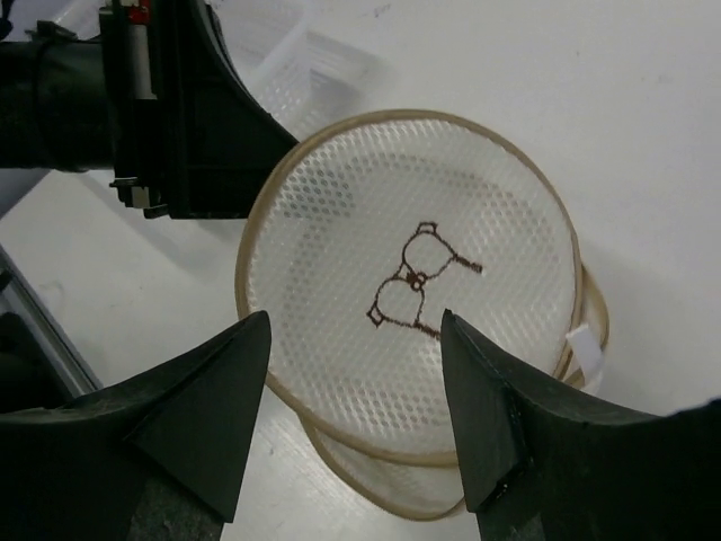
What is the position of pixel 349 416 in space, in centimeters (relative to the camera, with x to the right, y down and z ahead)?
(-0.9, 6.7, 20.1)

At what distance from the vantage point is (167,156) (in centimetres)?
19.5

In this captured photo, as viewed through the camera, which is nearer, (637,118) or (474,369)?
(474,369)

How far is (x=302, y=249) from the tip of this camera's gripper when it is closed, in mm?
77

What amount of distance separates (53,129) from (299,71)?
11.97 inches

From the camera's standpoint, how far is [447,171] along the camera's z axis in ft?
0.743

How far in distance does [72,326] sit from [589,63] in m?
0.596

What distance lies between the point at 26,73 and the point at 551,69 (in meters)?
0.434

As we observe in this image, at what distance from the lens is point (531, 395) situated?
7.9 centimetres

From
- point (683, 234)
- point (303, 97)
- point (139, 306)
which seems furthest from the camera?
point (303, 97)

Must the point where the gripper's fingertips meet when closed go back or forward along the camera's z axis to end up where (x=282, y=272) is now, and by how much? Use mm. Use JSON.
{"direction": "forward", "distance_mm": 62}

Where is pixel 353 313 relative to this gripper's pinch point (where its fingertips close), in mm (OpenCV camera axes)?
(-3, 5, 73)

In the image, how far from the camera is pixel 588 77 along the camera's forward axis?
42.7cm

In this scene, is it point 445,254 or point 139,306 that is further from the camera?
point 139,306

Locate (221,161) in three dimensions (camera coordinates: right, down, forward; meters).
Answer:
(-0.070, -0.050, 0.209)

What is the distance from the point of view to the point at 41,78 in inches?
7.28

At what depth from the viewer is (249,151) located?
211 mm

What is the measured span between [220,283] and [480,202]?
299mm

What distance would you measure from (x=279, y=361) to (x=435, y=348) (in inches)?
3.01

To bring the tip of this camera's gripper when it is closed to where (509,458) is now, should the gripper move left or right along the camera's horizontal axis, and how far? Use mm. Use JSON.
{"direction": "right", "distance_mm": 28}

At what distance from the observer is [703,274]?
1.079 ft

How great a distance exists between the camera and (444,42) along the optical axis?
19.52 inches

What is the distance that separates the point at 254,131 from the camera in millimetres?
209

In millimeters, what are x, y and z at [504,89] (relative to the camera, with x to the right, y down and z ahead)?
(137, -181, 447)

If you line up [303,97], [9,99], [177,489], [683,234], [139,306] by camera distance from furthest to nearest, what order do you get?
[303,97] > [139,306] > [683,234] > [9,99] > [177,489]

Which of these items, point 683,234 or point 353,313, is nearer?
point 353,313

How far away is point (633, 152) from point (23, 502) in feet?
1.469
